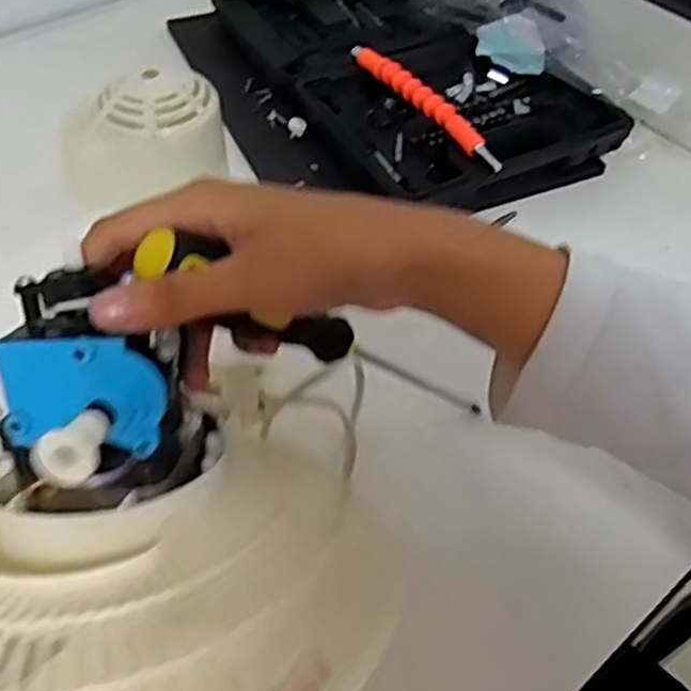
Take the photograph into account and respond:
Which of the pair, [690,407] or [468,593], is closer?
[690,407]

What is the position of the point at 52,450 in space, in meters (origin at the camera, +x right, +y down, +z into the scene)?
(-0.084, 0.030, 0.220)

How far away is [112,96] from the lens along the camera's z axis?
1.634 feet

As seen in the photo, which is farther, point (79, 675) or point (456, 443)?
point (456, 443)

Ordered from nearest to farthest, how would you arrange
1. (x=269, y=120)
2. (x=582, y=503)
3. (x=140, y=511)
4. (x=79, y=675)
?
1. (x=79, y=675)
2. (x=140, y=511)
3. (x=582, y=503)
4. (x=269, y=120)

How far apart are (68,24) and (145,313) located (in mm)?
566

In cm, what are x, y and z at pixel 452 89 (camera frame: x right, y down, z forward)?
(8.6, -20.7, 60.0)

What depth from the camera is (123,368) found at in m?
0.254

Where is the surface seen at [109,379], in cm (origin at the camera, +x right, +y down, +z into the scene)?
(-7.9, 1.1, 25.4)

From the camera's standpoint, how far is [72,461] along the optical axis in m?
0.221

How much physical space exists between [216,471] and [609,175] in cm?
43.7

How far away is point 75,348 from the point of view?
25.0cm

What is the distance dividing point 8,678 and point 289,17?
1.952 ft

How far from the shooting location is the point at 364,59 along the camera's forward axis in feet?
1.885

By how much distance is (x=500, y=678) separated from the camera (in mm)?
408

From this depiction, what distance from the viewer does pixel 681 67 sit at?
1.818ft

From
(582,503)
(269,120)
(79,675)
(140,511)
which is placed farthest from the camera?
(269,120)

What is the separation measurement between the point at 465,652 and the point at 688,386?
21.4 centimetres

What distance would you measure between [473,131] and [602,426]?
0.919ft

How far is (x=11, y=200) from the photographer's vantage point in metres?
0.673

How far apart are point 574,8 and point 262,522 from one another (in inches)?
19.44

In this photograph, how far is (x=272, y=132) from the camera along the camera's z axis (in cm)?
57.8

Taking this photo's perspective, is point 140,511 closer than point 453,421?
Yes
